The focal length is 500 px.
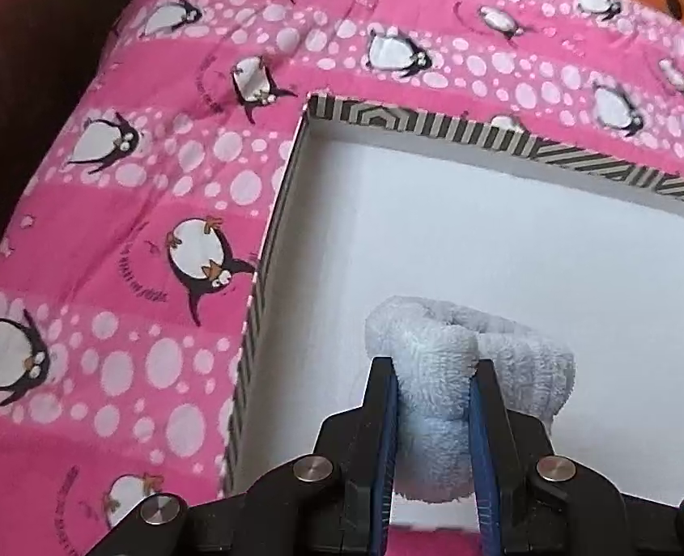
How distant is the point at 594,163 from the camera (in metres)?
0.29

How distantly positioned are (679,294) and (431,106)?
0.722 ft

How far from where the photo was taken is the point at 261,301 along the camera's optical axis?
225mm

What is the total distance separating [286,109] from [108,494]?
255 mm

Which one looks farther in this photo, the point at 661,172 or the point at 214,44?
the point at 214,44

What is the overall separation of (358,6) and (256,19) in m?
0.09

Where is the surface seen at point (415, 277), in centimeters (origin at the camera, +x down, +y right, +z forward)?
(0.0, 3.9, 26.7)

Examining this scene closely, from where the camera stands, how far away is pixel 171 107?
0.30 metres

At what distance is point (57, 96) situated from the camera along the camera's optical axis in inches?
17.92

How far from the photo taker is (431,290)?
0.862 feet

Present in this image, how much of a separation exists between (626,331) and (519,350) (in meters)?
0.18

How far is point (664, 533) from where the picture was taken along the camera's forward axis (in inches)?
2.35

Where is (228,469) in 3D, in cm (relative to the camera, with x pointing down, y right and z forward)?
(7.3, -4.5, 17.9)

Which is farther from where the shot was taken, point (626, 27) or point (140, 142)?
point (626, 27)

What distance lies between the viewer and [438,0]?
1.290ft

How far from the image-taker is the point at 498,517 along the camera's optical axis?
2.75 inches

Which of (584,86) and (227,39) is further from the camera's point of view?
(584,86)
